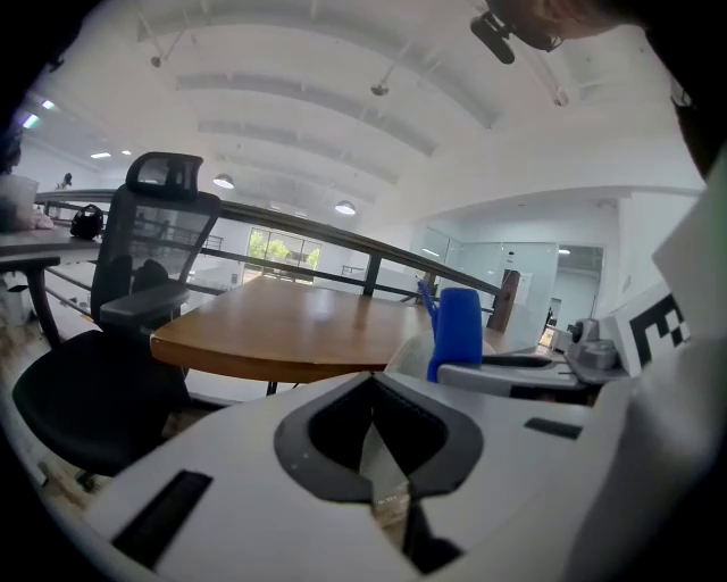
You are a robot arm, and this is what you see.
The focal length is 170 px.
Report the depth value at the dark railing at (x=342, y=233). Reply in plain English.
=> About 0.79 m from the camera.
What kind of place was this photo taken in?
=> It looks like an office or workspace on an upper level of a bright building with a high white ceiling.
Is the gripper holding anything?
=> No, the gripper doesn't appear to be holding anything.
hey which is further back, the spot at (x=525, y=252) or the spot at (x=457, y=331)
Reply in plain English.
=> the spot at (x=525, y=252)
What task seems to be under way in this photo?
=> No clear task can be made out from this photo alone.
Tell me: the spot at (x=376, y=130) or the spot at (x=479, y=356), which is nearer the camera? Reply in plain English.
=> The spot at (x=479, y=356) is the nearer one.
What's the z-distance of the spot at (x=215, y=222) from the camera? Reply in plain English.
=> 0.46 m.
